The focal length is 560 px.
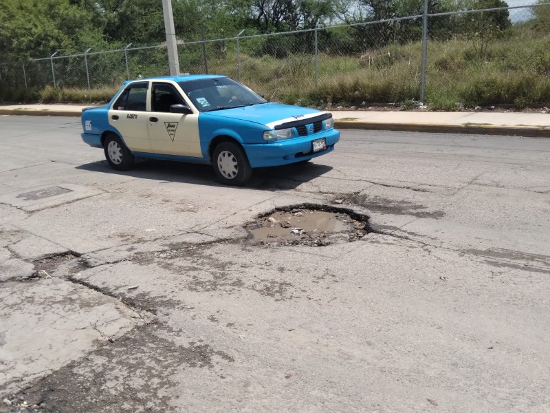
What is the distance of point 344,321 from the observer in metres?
4.18

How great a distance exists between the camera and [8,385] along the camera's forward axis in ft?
12.0

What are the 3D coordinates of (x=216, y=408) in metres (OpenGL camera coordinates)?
(-0.34, -1.17, -3.26)

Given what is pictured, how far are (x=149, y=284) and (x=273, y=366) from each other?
183 cm

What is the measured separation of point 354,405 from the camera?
3205mm

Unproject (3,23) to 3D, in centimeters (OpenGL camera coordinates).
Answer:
(-1388, 938, -2862)

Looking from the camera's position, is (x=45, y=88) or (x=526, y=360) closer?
(x=526, y=360)

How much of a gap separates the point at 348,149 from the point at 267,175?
103 inches

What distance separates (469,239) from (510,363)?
227 cm

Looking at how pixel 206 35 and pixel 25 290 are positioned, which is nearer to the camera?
pixel 25 290

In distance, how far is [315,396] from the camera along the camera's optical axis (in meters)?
3.32

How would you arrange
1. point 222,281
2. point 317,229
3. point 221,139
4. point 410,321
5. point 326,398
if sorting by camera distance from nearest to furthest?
1. point 326,398
2. point 410,321
3. point 222,281
4. point 317,229
5. point 221,139

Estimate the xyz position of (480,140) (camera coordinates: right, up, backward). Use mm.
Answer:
(4077, 1318, -11109)

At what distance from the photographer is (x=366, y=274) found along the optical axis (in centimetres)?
498

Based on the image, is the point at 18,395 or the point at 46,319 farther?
the point at 46,319

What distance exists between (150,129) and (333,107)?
8919mm

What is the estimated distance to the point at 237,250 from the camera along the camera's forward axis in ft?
19.0

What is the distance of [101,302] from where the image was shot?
477 cm

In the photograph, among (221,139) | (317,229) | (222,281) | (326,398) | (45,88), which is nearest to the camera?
(326,398)

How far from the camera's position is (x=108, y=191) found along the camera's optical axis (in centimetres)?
862

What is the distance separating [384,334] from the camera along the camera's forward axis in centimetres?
397

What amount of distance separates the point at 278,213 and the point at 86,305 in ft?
9.33

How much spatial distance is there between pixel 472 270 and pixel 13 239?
5082 millimetres
